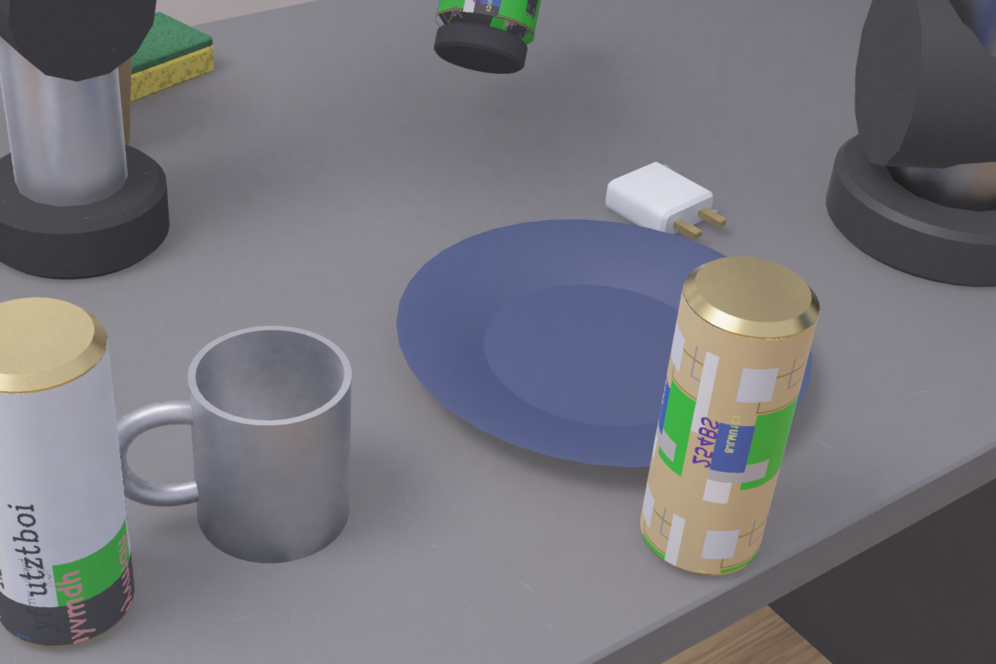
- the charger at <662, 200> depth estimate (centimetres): 82.3
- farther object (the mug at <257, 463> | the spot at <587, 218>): spot at <587, 218>
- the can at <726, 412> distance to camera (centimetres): 55.0
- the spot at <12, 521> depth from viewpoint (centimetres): 50.6
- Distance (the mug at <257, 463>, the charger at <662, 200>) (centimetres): 34.8
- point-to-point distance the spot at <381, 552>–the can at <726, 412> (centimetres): 16.1
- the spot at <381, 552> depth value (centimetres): 60.4
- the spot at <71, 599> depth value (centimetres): 53.2
